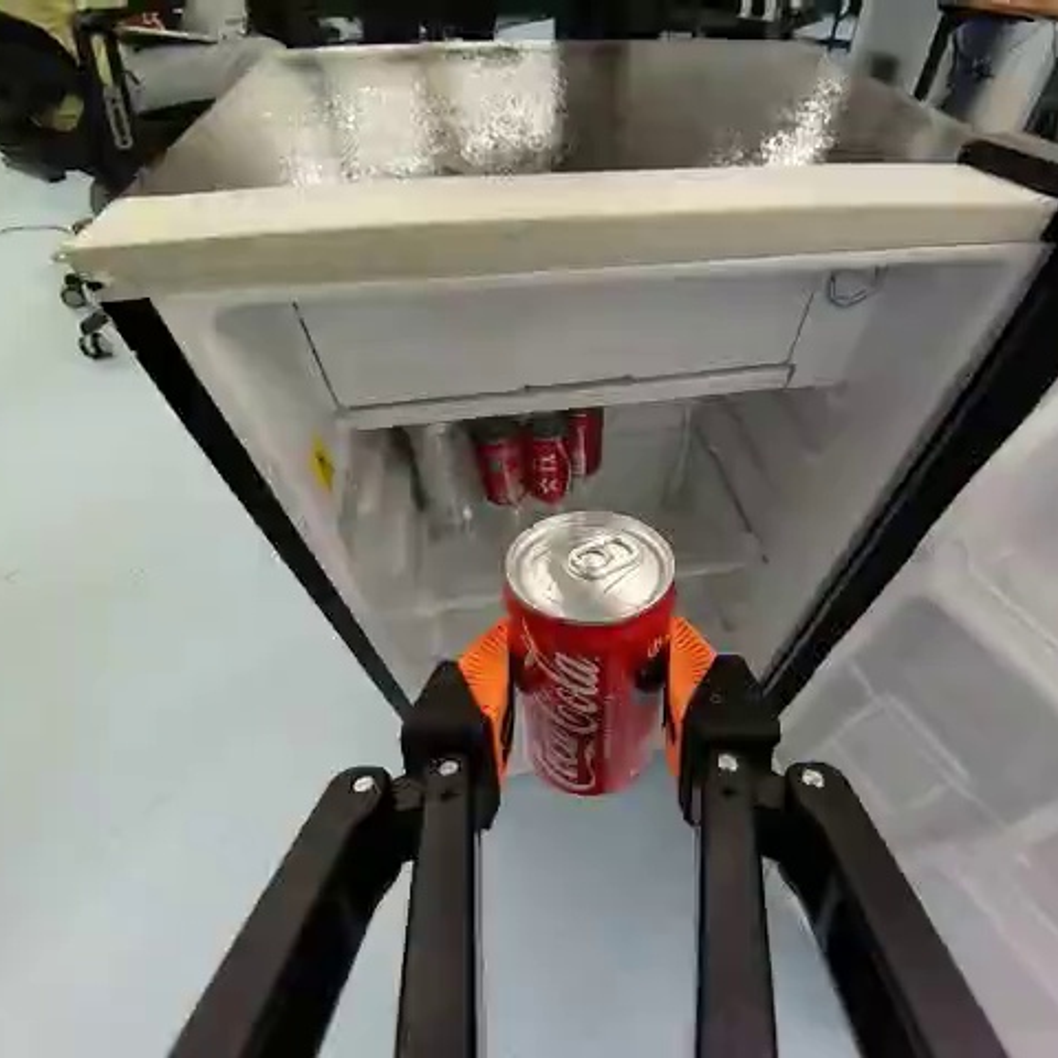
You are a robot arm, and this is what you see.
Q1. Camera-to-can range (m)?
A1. About 0.14 metres.

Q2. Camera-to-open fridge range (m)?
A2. About 0.22 metres.

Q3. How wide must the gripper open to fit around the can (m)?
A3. About 0.04 metres.

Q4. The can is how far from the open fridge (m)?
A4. About 0.19 metres.

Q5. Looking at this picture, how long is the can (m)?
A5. About 0.09 metres.

